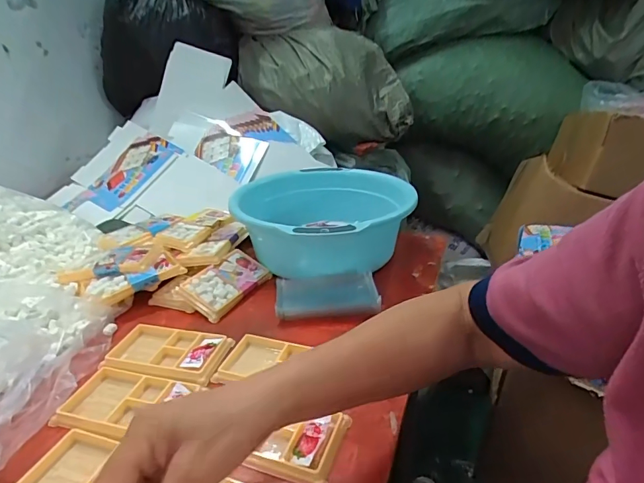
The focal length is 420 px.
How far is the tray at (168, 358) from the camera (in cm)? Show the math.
Opposite edges: (102, 364), (233, 340)
Actual size ≈ 16.1 cm
Apparent size = √((233 - 102)² + (364 - 340)²) = 133 px
Depth = focal length × actual size / apparent size = 420 × 16.1 / 133 = 50.8 cm
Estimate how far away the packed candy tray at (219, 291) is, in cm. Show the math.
Opposite edges: (193, 307), (252, 258)
Actual size ≈ 11.5 cm
Apparent size = √((252 - 193)² + (307 - 258)²) = 77 px
Depth = focal length × actual size / apparent size = 420 × 11.5 / 77 = 62.7 cm
